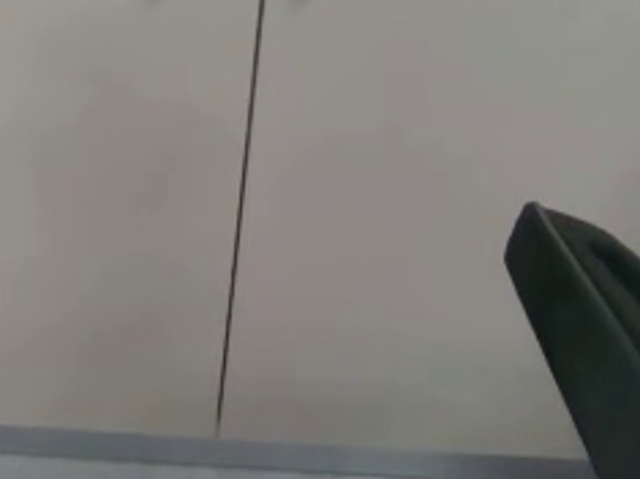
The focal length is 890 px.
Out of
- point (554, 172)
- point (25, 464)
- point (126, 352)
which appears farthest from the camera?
point (25, 464)

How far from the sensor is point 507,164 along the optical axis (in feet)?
1.99

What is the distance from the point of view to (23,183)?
1.902ft

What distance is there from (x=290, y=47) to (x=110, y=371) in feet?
1.03

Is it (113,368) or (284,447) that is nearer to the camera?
(113,368)

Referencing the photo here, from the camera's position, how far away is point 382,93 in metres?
0.56

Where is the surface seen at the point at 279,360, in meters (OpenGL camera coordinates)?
(-0.035, -0.096, -0.711)

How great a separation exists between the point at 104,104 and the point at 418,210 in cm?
22.1

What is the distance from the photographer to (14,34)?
51.3 cm

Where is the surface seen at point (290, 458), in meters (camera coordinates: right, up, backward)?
(-0.032, -0.213, -0.868)

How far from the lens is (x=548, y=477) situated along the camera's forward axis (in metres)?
0.90

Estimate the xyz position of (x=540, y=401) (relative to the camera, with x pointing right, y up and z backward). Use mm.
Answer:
(169, -130, -758)

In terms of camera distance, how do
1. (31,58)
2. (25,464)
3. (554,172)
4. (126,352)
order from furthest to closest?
(25,464), (126,352), (554,172), (31,58)

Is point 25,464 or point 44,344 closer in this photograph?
point 44,344

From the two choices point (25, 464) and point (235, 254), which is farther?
point (25, 464)

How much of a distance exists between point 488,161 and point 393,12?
12.5cm

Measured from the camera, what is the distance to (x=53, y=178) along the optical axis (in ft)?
1.91

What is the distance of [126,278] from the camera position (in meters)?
0.64

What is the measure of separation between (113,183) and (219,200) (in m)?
0.07

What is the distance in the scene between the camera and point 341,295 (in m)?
0.67

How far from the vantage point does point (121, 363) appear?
27.60 inches

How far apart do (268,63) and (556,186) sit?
0.21 metres

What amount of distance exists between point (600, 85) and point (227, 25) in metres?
0.22
